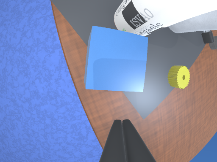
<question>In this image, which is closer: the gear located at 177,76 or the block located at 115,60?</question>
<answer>the block</answer>
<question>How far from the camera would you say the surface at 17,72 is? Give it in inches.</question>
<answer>roughly 32.1 in</answer>
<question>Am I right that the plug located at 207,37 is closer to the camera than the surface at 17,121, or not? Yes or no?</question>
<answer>yes</answer>
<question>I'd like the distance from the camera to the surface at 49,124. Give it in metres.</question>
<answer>roughly 0.949 m</answer>
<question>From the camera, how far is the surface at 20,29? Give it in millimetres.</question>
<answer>roughly 764 mm</answer>
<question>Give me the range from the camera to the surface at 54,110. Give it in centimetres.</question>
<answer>roughly 95.0 cm</answer>
